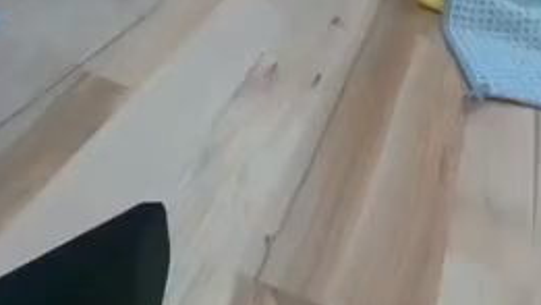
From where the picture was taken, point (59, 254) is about 8.8 centimetres away.
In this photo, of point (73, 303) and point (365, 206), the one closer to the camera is point (73, 303).
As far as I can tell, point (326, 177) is 33.8 centimetres from the camera.
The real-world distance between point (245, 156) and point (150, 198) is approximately 5.6 centimetres.
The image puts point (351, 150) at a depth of 35.8 centimetres.
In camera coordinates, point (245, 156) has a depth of 33.6 centimetres.
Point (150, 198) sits 30.3 centimetres from the camera.
